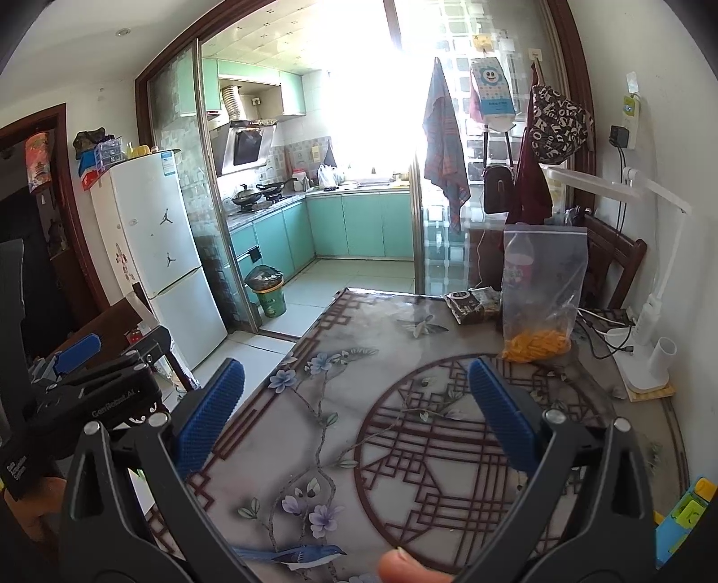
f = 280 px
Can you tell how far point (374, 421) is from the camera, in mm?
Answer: Close to 416 mm.
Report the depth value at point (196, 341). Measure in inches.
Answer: Estimated at 65.4 in.
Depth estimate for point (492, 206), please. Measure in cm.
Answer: It's about 95.7 cm away.
